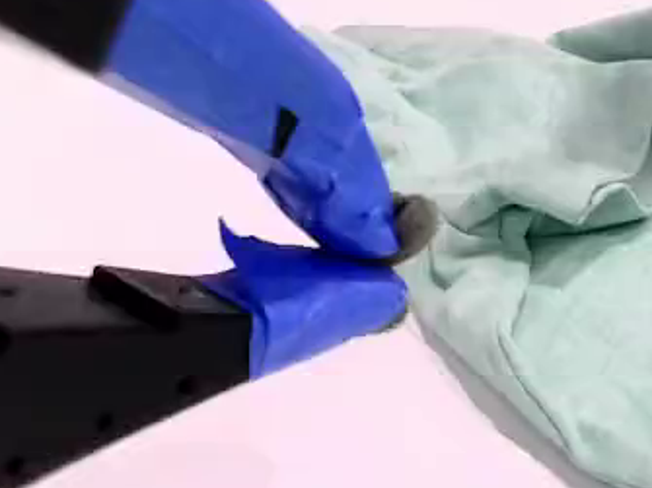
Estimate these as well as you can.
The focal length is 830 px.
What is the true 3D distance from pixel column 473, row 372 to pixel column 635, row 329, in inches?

Roughly 1.4 inches

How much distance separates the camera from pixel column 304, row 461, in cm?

Roughly 15.6 centimetres

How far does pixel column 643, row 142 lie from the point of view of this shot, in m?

Roughly 0.201 metres

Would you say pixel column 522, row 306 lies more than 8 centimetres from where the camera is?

Yes

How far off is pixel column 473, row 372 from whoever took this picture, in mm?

Roughly 167 millimetres

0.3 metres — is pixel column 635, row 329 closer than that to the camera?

Yes

